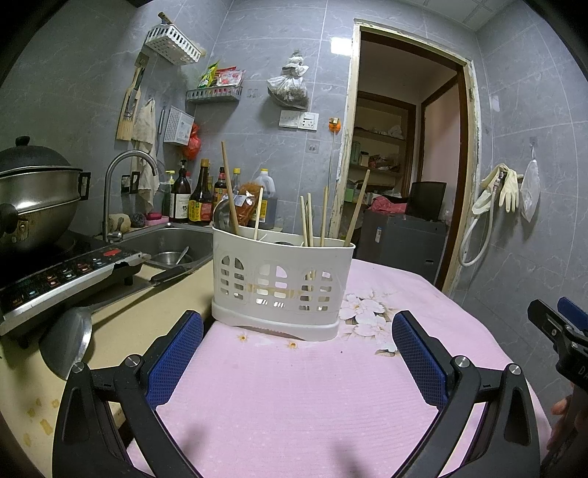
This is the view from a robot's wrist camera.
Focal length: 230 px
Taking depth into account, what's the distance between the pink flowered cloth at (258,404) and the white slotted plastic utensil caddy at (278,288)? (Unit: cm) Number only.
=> 13.9
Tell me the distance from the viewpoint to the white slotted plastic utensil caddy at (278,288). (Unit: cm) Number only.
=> 26.9
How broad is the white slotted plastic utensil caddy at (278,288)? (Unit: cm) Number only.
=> 17.3
